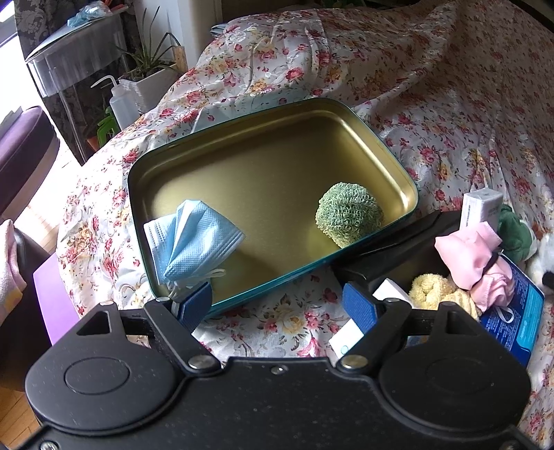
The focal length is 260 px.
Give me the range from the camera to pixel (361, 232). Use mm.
239
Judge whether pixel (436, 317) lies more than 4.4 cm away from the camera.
Yes.
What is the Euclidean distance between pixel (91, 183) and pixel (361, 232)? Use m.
0.388
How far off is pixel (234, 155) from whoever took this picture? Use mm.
320
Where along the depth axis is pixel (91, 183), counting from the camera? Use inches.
12.6
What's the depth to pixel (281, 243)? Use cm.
26.6
